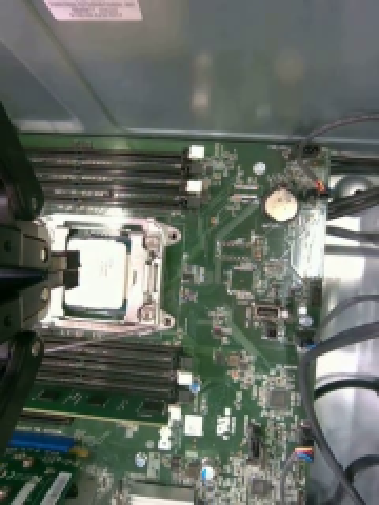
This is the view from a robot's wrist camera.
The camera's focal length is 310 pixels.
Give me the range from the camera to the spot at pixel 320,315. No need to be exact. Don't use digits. twenty centimetres
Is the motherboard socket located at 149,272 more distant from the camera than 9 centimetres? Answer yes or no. yes
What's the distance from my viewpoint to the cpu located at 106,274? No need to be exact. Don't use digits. twenty centimetres
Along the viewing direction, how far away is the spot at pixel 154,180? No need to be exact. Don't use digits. twenty centimetres
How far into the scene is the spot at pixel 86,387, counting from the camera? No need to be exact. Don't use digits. twenty-one centimetres
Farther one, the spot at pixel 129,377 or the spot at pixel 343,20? the spot at pixel 129,377
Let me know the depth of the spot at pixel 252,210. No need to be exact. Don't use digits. twenty centimetres
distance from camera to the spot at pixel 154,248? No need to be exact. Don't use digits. twenty centimetres
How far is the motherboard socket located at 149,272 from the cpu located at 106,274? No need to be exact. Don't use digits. three centimetres
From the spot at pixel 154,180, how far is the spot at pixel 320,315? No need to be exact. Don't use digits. fourteen centimetres
